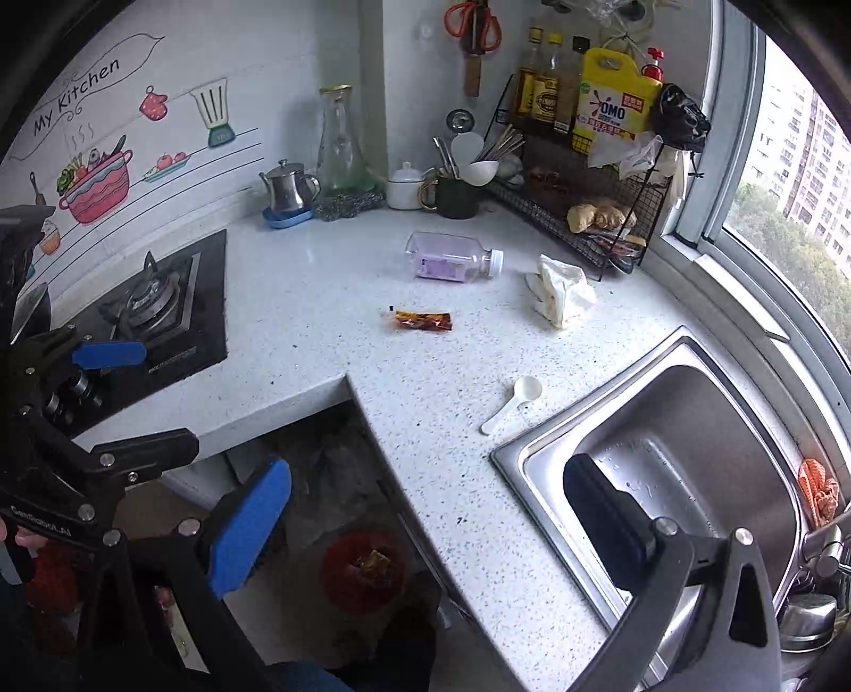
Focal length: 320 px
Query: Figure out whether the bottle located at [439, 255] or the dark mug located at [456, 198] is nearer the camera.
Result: The bottle
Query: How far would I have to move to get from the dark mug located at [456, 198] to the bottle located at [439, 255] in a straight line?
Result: 7.7 in
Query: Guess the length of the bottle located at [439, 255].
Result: 5.1 in
